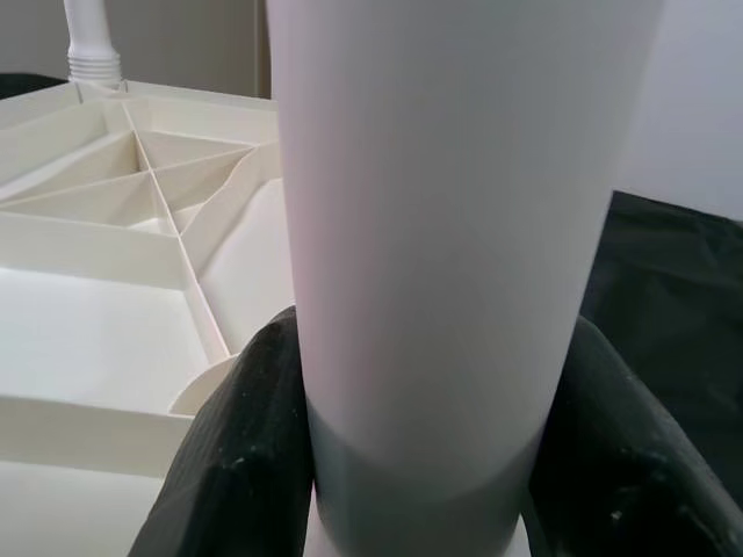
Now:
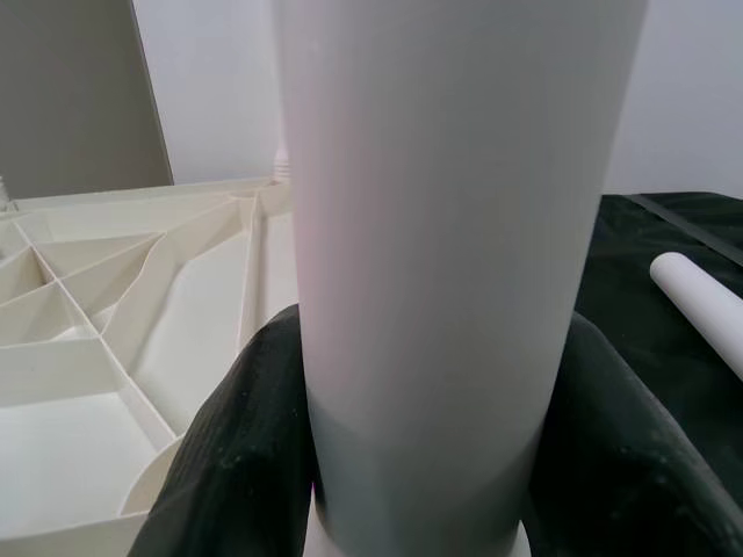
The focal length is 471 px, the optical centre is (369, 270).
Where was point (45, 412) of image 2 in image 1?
[118, 293]
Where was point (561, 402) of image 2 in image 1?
on the gripper
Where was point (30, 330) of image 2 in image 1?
[118, 211]
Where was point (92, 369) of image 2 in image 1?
[165, 264]
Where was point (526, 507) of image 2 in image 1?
on the gripper
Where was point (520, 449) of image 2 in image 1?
on the gripper
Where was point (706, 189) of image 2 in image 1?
out of view
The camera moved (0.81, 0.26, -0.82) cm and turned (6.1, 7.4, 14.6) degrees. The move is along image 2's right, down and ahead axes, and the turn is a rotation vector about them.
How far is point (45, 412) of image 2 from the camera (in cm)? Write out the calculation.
Match in image 1: (118, 293)
Lens distortion: small
Without the rotation = (118, 293) rotated by (-6.1, -7.4, -14.6) degrees = (51, 425)
Shift in y = 425 - 412 = 13 px
Pixels from centre = 425 - 270 = 155 px
Depth = (focal length * move down - pixels from centre * move ahead) / shift = (471 * 0.26 - 155 * (-0.82)) / 13 = (122.46 - (-127.1)) / 13 = 249.56 / 13 = 19.2 cm
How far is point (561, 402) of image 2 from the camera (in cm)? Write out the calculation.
Match in image 1: it moves with the camera, so can't triangulate
Estimated depth: about 6.1 cm
